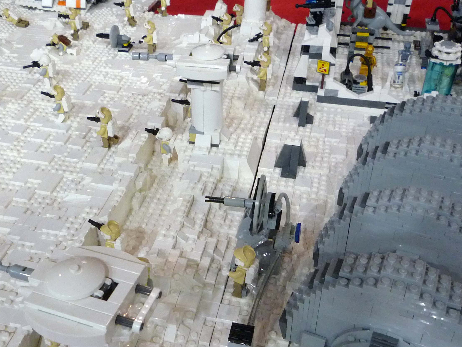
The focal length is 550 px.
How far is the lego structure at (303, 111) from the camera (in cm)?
66.3
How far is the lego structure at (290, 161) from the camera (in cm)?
57.4
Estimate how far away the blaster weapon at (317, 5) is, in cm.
81.7
